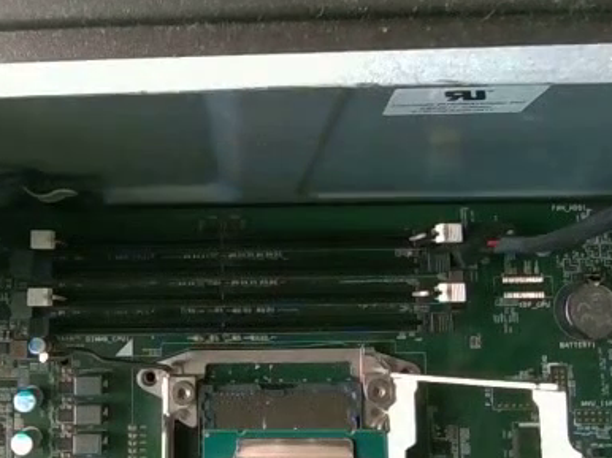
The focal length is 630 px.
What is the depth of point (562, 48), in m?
0.088
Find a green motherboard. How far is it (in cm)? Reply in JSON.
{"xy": [64, 305], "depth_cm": 23.1}
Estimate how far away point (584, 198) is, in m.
0.231
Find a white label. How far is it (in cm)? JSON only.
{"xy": [436, 100], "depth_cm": 13.0}
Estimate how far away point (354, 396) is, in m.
0.224
